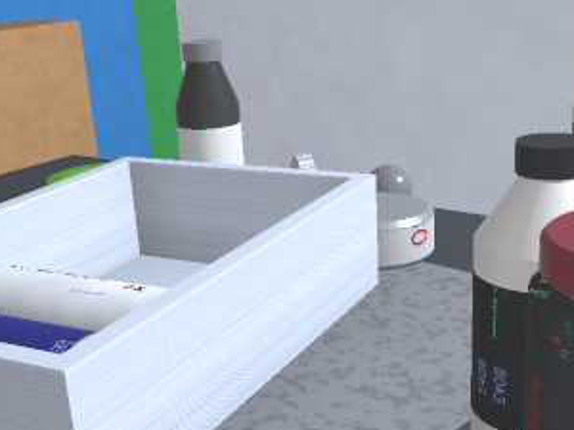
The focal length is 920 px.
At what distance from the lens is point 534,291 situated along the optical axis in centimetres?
30.1

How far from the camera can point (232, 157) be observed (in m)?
0.70

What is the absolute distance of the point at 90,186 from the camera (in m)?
0.64

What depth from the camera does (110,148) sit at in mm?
2610

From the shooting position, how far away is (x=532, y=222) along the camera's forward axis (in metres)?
0.37

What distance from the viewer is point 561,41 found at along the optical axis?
0.88m

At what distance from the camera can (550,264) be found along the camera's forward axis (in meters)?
0.29

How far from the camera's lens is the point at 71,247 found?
622 millimetres
